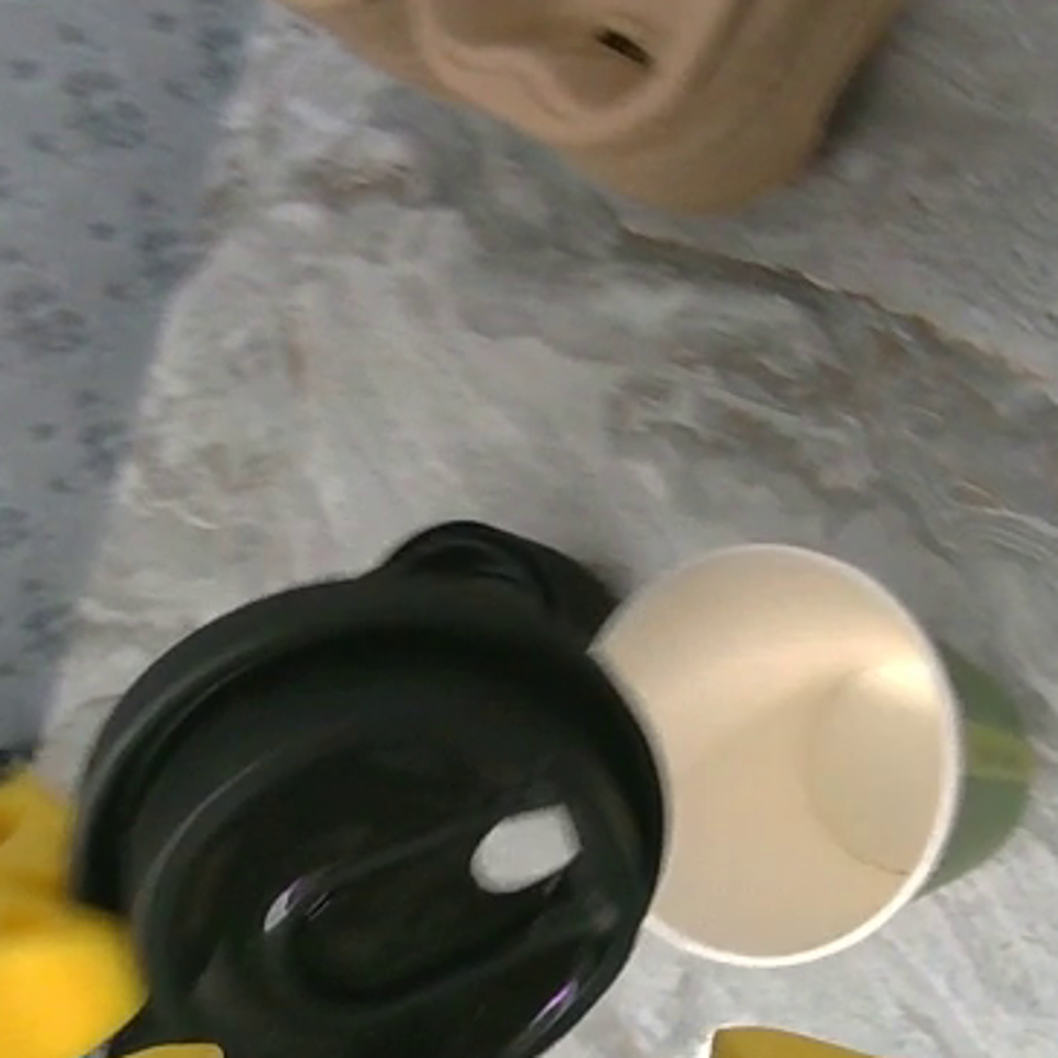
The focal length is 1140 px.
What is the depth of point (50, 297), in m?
0.623
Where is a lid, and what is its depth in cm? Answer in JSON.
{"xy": [312, 783], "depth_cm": 14.4}
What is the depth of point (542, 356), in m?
0.430
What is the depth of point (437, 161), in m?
0.478
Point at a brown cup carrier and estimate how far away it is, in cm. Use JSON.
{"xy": [687, 79], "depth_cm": 27.5}
